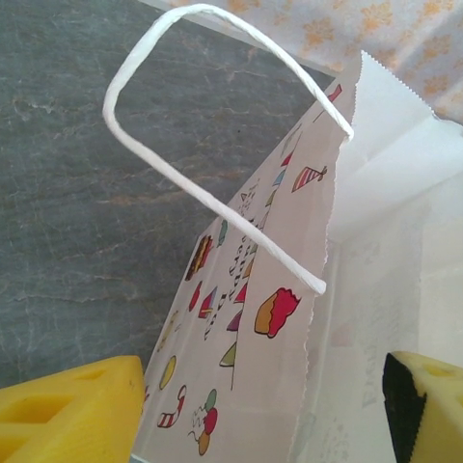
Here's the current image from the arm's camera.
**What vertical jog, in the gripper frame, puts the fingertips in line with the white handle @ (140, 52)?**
Up 7.1cm.

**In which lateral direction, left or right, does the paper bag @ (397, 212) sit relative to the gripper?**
Right.

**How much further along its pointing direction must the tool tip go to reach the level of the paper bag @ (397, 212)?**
About 18.9cm.

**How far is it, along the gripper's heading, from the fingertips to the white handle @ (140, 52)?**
About 8.0cm.

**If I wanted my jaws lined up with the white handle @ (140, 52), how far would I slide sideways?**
Left 4.4cm.

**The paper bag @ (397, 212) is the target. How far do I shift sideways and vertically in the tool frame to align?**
Right 10.0cm, then down 3.6cm.

